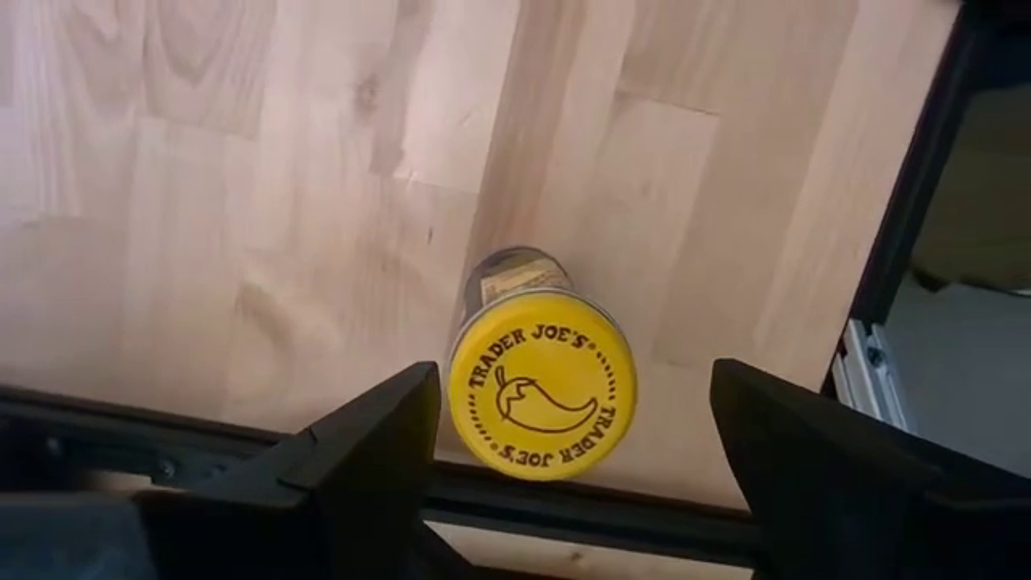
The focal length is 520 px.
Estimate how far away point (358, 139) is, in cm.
21.5
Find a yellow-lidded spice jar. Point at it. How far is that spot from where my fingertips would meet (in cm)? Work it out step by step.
Where the fingertips would meet: pixel (568, 386), depth ≈ 11.0 cm
Yellow-lidded spice jar: pixel (538, 384), depth ≈ 13.1 cm
Ahead = object depth - fingertip depth = 13.1 - 11.0 = 2.1 cm
Right of the fingertips ≈ -0.5 cm
Down from the fingertips ≈ 0.3 cm
Total distance = sqrt(ahead^2 + right^2 + down^2) = sqrt(2.1^2 + (-0.5)^2 + 0.3^2) = 2.2 cm
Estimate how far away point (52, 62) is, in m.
0.20
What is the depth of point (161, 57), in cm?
20.3
